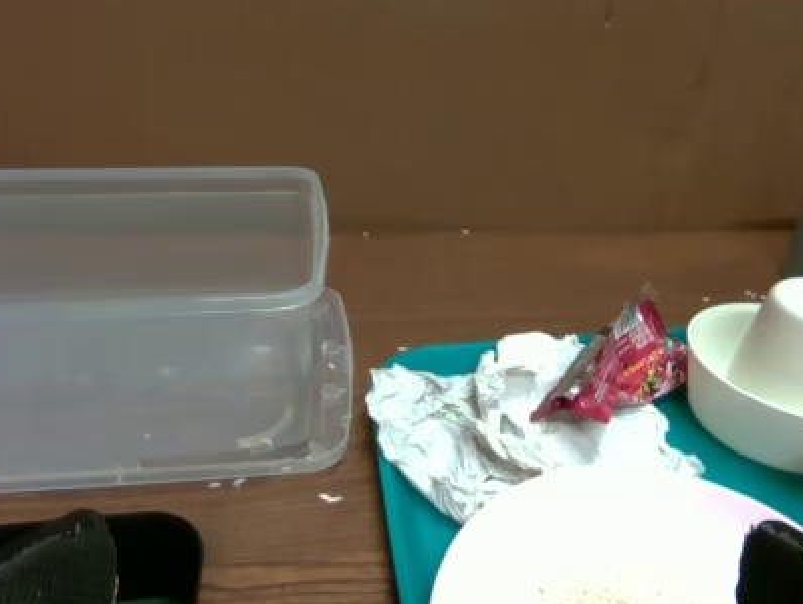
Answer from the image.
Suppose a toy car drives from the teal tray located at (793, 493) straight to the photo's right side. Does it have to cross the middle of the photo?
no
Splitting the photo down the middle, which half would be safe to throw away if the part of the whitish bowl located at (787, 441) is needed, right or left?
left
